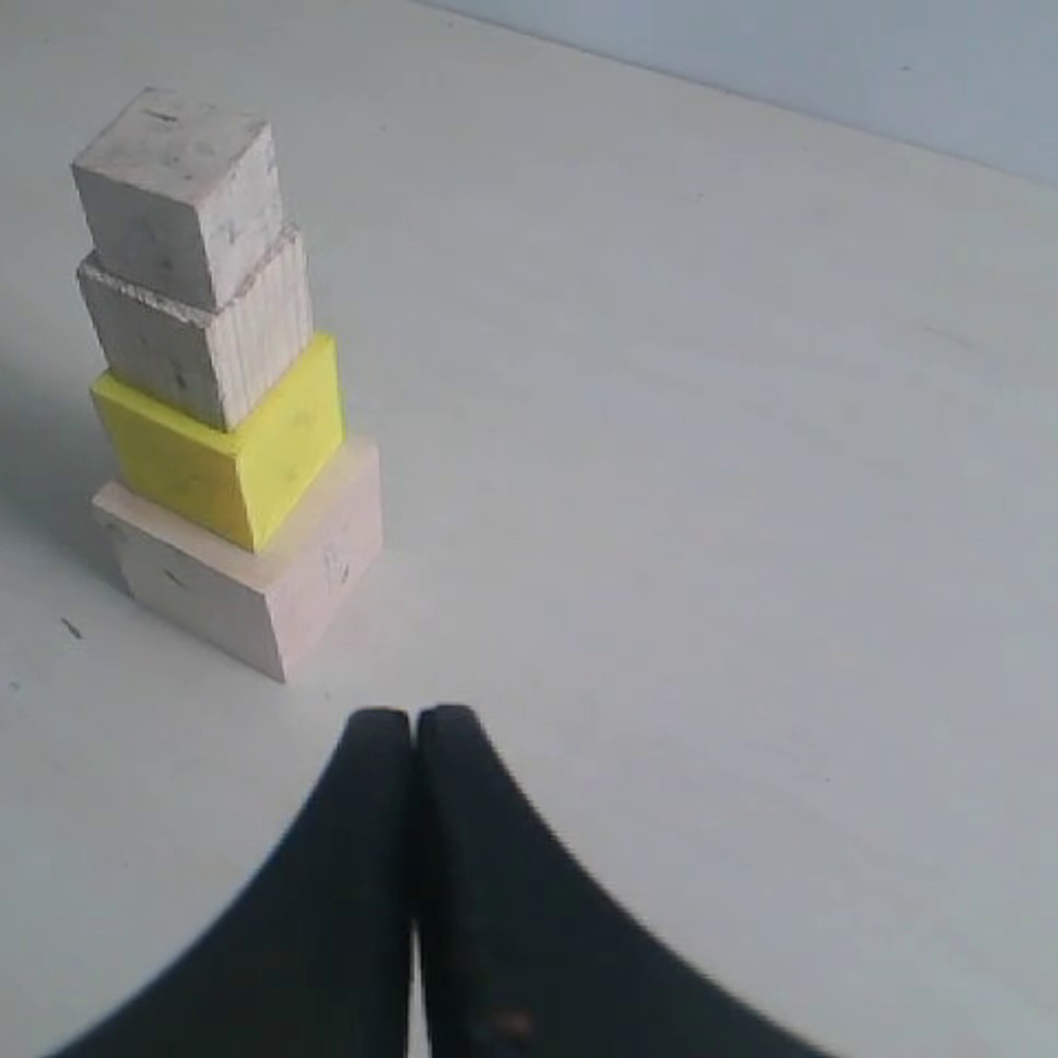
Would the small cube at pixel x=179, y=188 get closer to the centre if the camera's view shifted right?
no
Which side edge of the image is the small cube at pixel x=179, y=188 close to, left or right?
left
